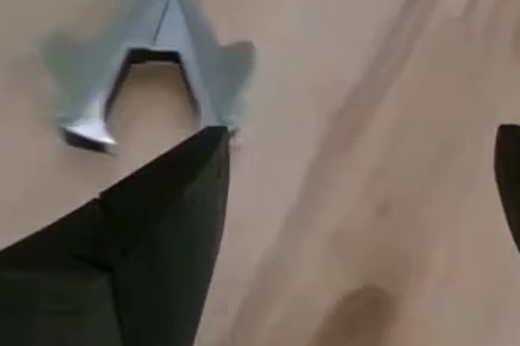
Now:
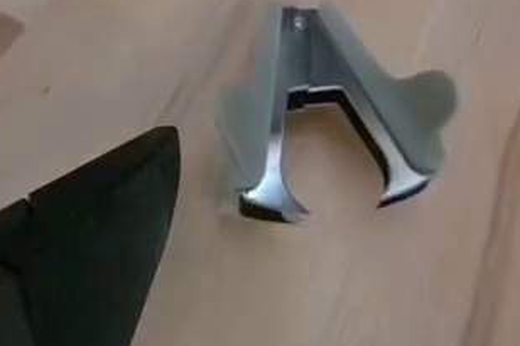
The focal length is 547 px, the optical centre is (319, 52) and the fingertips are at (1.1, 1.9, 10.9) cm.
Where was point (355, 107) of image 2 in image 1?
[185, 67]
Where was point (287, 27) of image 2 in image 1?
out of view
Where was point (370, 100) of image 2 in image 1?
[196, 62]
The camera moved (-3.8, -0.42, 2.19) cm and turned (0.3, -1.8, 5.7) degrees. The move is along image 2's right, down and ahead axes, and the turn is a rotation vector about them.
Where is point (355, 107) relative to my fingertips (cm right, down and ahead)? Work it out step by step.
Match in image 1: (185, 67)
Lens distortion: small
With the camera's turn undone = (185, 67) rotated by (-0.3, 1.8, -5.7) degrees = (205, 82)
Disparity in x = 205 - 355 = -150 px
Pixels from centre = 205 - 319 = -114 px
Depth = (focal length * move right - pixels from centre * move ahead) / disparity = (547 * (-3.8) - (-114) * 2.19) / (-150) = (-2078.6 - (-249.66)) / (-150) = -1828.94 / (-150) = 12.2 cm
Right of the camera = (x - centre x) * depth / focal length = (355 - 319) * 12.2 / 547 = 0.8 cm
Down from the camera = (y - centre y) * depth / focal length = (107 - 52) * 12.2 / 547 = 1.2 cm
From the fingertips = (right, down, depth) - fingertips = (0.8, 1.2, 12.2) - (1.1, 1.9, 10.9) = (-0.3, -0.7, 1.3) cm
Between the fingers? maybe
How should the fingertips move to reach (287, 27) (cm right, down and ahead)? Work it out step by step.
Match in image 1: out of view, so can't triangulate
Estimated depth ≈ 13.6 cm
Right of the camera = (x - centre x) * depth / focal length = (287 - 319) * 13.6 / 547 = -0.8 cm
Down from the camera = (y - centre y) * depth / focal length = (27 - 52) * 13.6 / 547 = -0.6 cm
From the fingertips = (right, down, depth) - fingertips = (-0.8, -0.6, 13.6) - (1.1, 1.9, 10.9) = (-1.9, -2.5, 2.7) cm
Between the fingers? no
